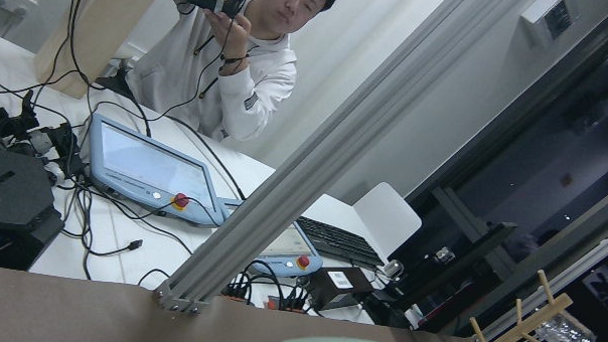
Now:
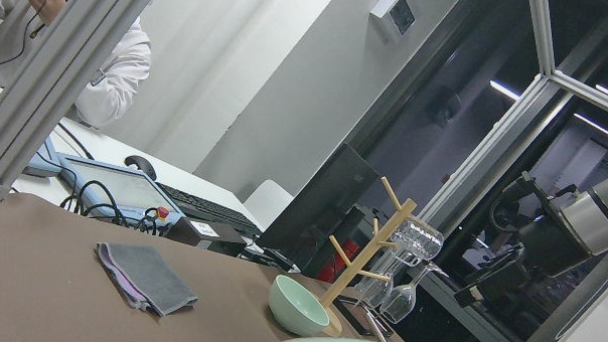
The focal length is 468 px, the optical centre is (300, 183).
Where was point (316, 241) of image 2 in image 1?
[443, 293]
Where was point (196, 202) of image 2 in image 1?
[326, 234]
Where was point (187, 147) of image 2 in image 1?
hidden
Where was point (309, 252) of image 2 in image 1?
[435, 303]
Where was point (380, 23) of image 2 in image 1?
[530, 28]
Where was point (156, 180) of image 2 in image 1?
hidden
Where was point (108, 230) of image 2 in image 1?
[275, 321]
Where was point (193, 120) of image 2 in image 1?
[317, 115]
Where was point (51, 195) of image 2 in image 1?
hidden
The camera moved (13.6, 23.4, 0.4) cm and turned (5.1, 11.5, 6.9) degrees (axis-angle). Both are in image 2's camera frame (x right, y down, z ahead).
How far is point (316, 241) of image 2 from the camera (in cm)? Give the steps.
Same point in image 1: (443, 293)
Lens distortion: small
With the camera's turn undone = (443, 293) rotated by (-5.1, -11.5, -6.9) degrees = (361, 320)
Shift in y = 320 - 241 = 79 px
Pixels from centre = 320 - 183 = 137 px
Depth = (focal length * move down - pixels from centre * move ahead) / shift = (468 * 23.4 - 137 * 0.4) / 79 = (10951.2 - 54.8) / 79 = 10896.4 / 79 = 137.9 cm
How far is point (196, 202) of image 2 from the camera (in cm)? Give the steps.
Same point in image 1: (326, 234)
Lens distortion: small
With the camera's turn undone = (326, 234) rotated by (-5.1, -11.5, -6.9) degrees = (240, 279)
Shift in y = 279 - 202 = 77 px
Pixels from centre = 279 - 183 = 96 px
Depth = (focal length * move down - pixels from centre * move ahead) / shift = (468 * 23.4 - 96 * 0.4) / 77 = (10951.2 - 38.4) / 77 = 10912.8 / 77 = 141.7 cm
